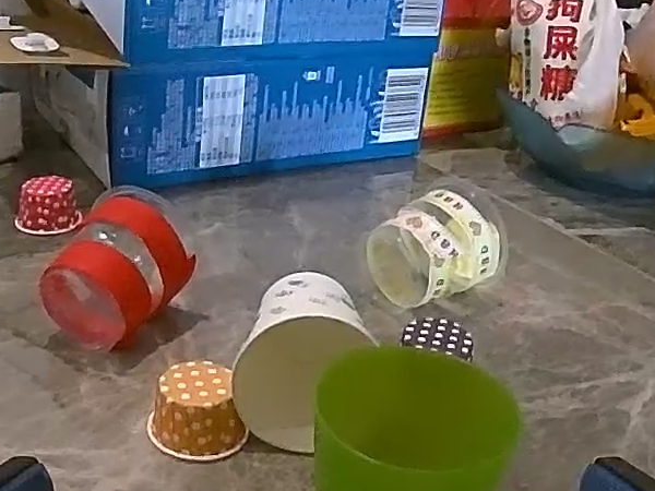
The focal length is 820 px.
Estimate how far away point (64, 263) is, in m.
0.409
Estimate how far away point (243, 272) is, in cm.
53.1
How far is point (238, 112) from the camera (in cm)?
64.6
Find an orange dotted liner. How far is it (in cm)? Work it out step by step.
Location: (198, 408)
Edges: (179, 362), (204, 462)
Size in pixels = √((204 - 179)² + (462 - 362)²) = 103 px
Physical size ≈ 4.7 cm
Depth = focal length × physical size / size in pixels = 820 × 4.7 / 103 = 37.4 cm
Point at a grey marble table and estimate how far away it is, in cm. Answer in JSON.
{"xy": [643, 379], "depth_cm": 45.3}
